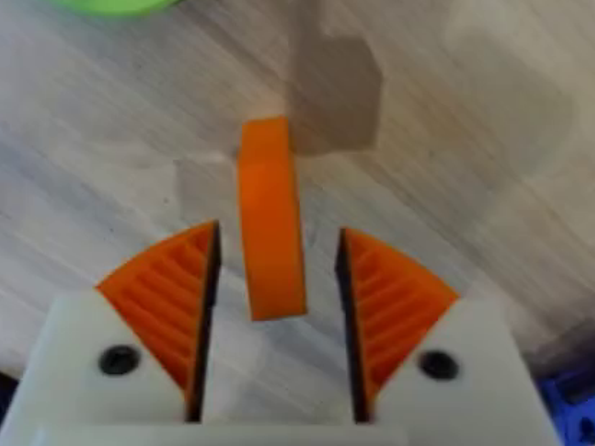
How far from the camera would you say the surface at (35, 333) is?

11.8 in

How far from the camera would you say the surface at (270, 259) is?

7.1 in

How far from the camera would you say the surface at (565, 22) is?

8.7 in

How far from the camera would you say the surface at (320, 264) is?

11.0 in

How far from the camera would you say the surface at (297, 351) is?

12.2 in

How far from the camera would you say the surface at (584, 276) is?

11.3 in

